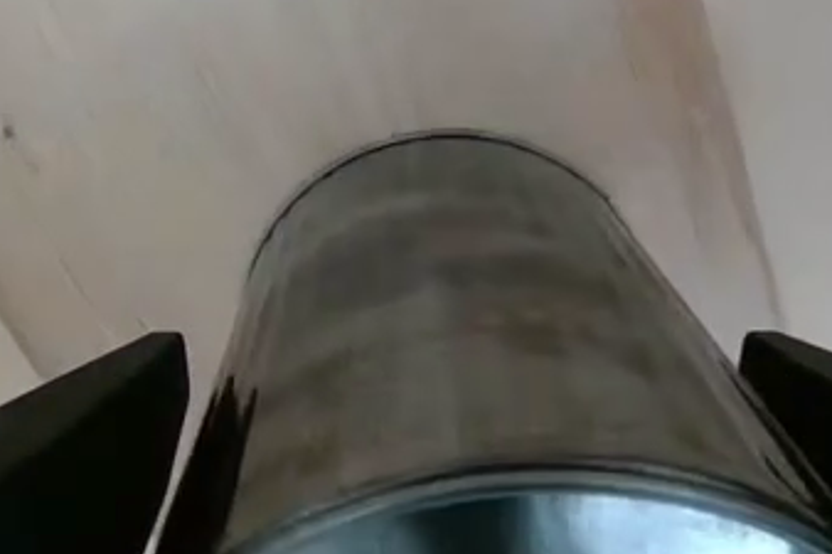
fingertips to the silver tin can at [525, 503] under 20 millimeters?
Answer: No.
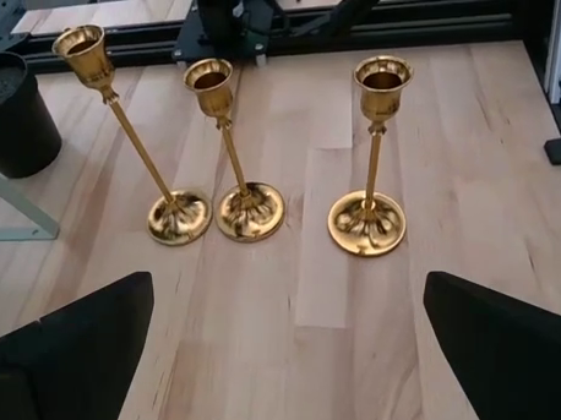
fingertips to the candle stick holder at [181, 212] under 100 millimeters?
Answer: No.
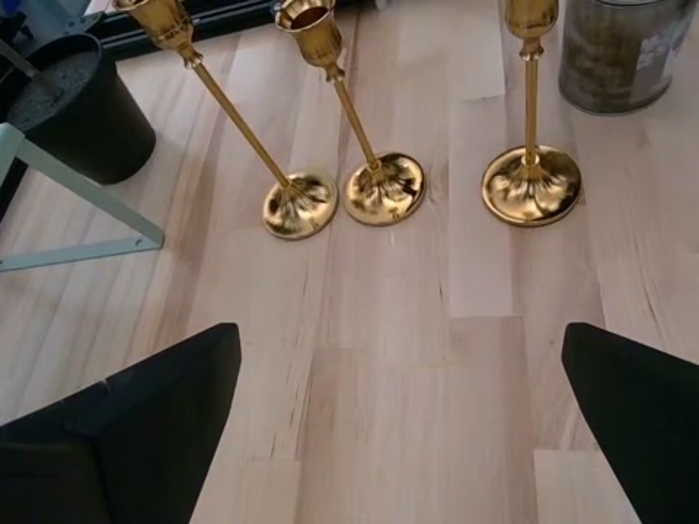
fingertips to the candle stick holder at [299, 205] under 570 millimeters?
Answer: Yes.
